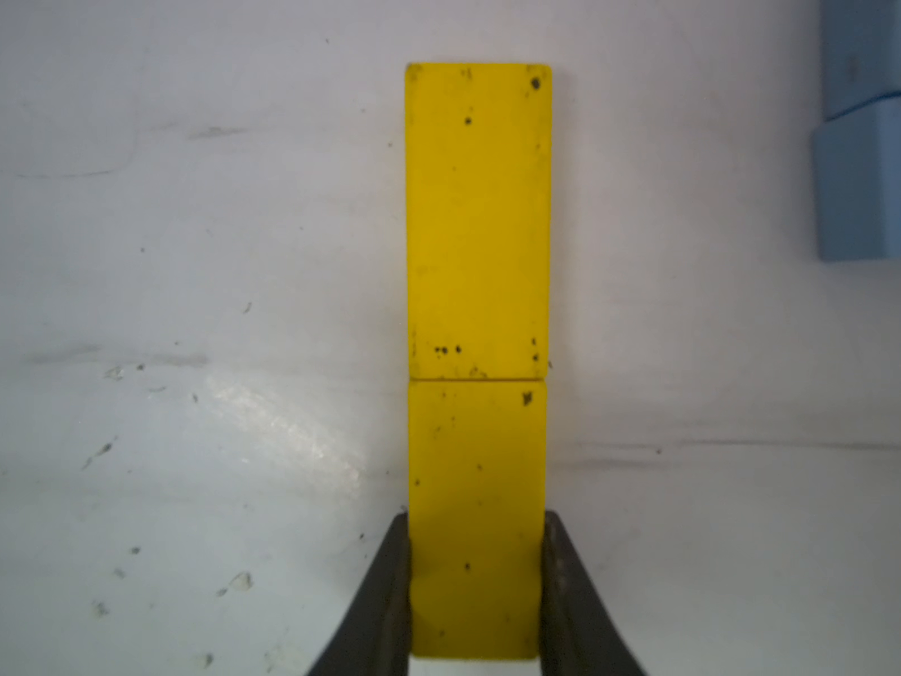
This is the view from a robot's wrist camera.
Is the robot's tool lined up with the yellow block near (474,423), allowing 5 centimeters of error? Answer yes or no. Yes.
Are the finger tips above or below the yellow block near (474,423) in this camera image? Below.
